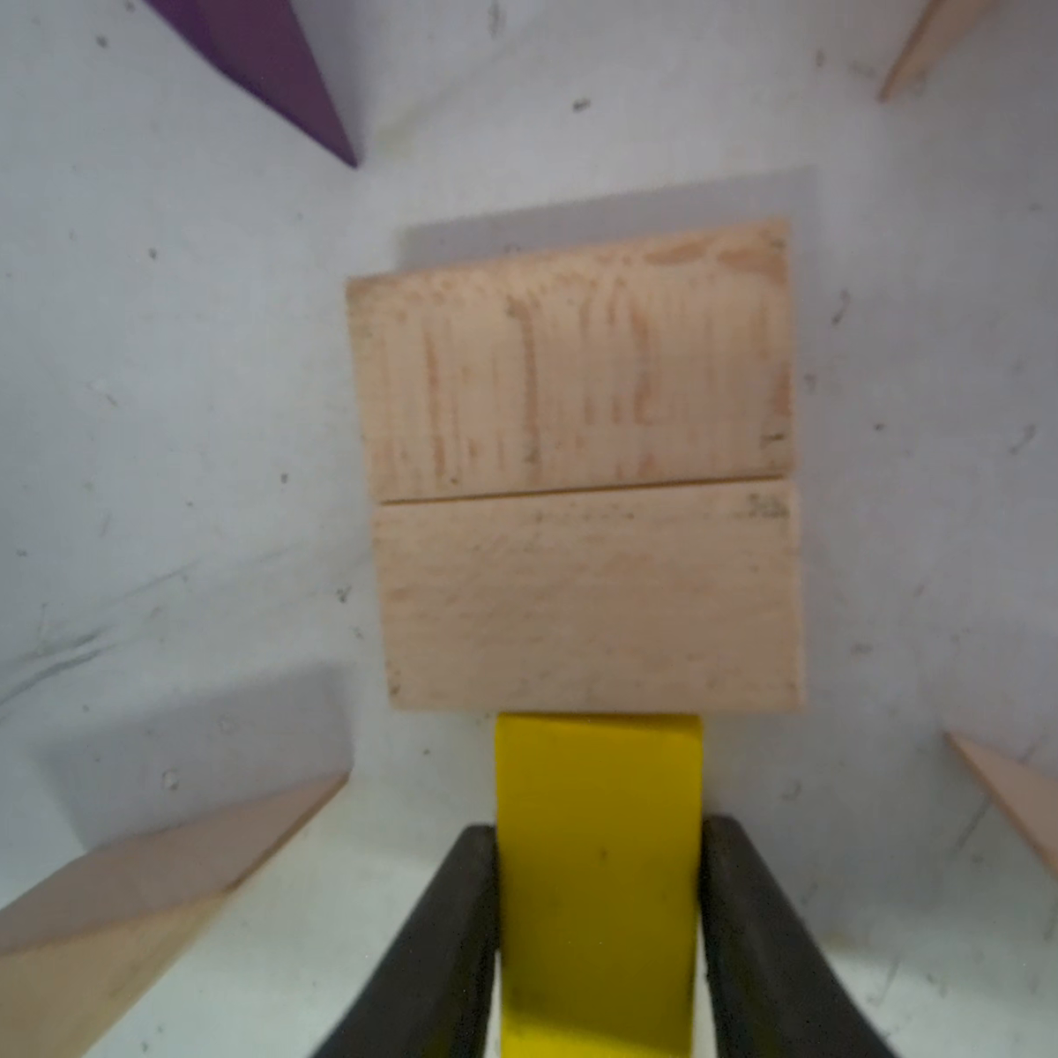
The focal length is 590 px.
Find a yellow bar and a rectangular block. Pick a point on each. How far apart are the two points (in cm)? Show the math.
Yellow bar: at (596, 777), depth ≈ 8.4 cm
Rectangular block: at (619, 600), depth ≈ 8.2 cm
Gap in the image plane ≈ 2.4 cm
Depth gap = 8.4 − 8.2 = 0.2 cm
Straight-line distance = √(gap in the image plane² + depth gap²) = √(2.4² + 0.2²) = 2.4 cm
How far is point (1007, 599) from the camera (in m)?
0.086
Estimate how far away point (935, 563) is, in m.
0.088
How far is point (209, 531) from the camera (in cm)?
10.7
